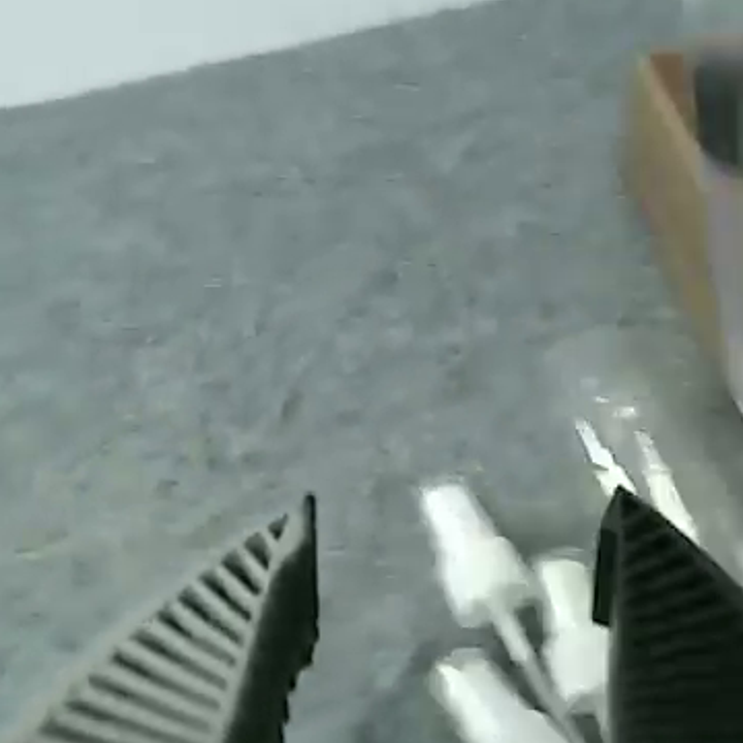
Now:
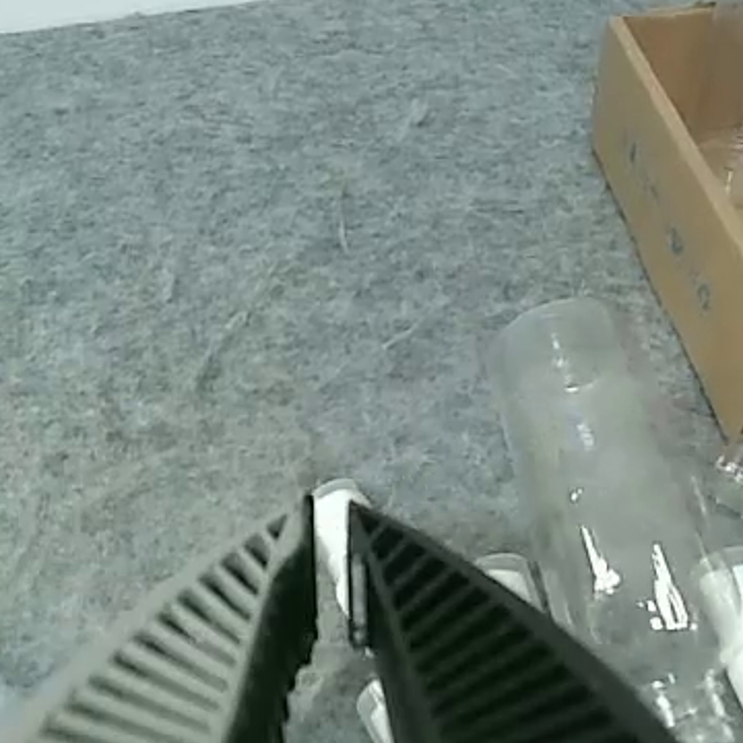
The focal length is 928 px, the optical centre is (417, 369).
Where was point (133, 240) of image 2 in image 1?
[217, 283]
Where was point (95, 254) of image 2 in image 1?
[186, 298]
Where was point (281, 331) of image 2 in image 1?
[351, 359]
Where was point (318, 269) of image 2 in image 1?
[380, 299]
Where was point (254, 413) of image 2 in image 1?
[331, 436]
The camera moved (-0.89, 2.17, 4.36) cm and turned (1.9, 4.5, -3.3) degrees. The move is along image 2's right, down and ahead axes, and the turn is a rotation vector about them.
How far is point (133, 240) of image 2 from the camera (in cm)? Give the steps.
Same point in image 1: (217, 283)
Lens distortion: small
Corrected for the turn = (217, 283) rotated by (-1.9, -4.5, 3.3) degrees = (144, 299)
Disparity in y = 299 - 240 = 59 px
Pixels from centre = 299 - 369 = -70 px
Depth = (focal length × move down - pixels from centre × move ahead) / disparity = (928 × 2.17 - (-70) × 4.36) / 59 = (2013.76 - (-305.2)) / 59 = 2318.96 / 59 = 39.3 cm
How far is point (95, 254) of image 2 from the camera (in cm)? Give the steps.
Same point in image 1: (186, 298)
Lens distortion: small
Corrected for the turn = (186, 298) rotated by (-1.9, -4.5, 3.3) degrees = (111, 312)
Disparity in y = 312 - 254 = 58 px
Pixels from centre = 312 - 369 = -57 px
Depth = (focal length × move down - pixels from centre × move ahead) / disparity = (928 × 2.17 - (-57) × 4.36) / 58 = (2013.76 - (-248.52)) / 58 = 2262.28 / 58 = 39.0 cm
